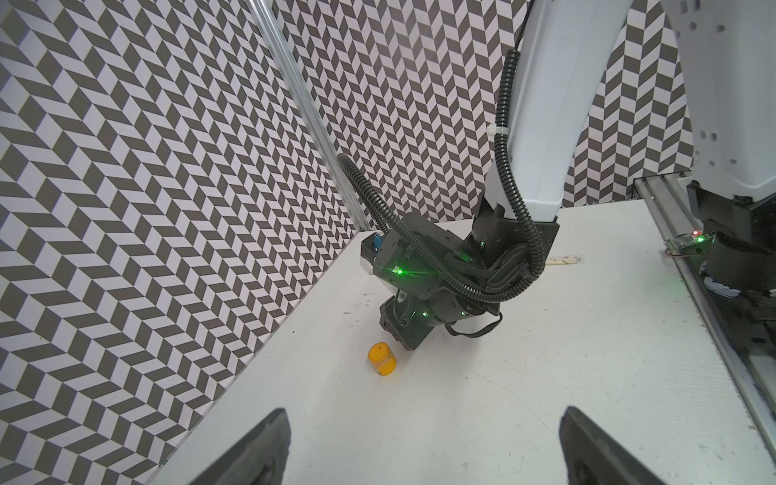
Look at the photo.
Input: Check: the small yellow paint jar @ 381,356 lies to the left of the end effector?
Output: Yes
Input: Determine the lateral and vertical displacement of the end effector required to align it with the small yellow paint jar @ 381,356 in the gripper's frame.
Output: You'd move 4.4 cm left and 20.3 cm down.
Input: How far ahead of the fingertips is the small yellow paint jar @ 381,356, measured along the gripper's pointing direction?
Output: About 22.8 cm, forward only.
